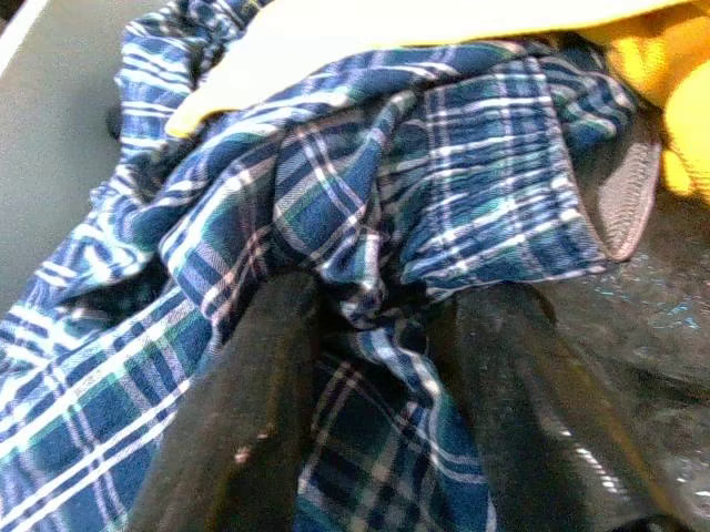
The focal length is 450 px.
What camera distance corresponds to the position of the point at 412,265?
0.095m

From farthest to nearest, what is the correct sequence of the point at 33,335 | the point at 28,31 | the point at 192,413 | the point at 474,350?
the point at 28,31
the point at 33,335
the point at 474,350
the point at 192,413

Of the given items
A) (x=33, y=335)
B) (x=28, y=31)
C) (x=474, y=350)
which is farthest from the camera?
(x=28, y=31)

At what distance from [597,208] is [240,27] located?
0.691 feet

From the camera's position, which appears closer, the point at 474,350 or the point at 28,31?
the point at 474,350

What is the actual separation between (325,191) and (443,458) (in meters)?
0.058

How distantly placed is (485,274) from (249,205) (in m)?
0.049

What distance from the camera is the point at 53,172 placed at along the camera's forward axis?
24.0 centimetres

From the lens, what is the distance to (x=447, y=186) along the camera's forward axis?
9.2 centimetres

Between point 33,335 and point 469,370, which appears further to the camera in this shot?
point 33,335

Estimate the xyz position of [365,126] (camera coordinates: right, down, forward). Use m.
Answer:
(0.001, -0.029, 0.093)

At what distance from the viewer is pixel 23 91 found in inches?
9.48

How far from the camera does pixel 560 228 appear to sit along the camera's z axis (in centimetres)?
8.2

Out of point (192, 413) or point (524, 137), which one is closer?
point (192, 413)

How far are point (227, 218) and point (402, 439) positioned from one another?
0.058 m

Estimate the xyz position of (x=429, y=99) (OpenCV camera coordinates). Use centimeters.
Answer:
(1.4, -3.4, 9.2)

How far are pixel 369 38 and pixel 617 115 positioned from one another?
0.053m

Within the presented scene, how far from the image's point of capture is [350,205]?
0.092 m

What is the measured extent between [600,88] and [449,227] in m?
0.041

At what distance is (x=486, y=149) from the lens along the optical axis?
0.089 m

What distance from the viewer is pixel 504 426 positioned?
0.069m

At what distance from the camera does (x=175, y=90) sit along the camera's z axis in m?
0.191

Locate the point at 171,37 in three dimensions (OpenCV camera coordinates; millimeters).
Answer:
(-88, -107, 210)
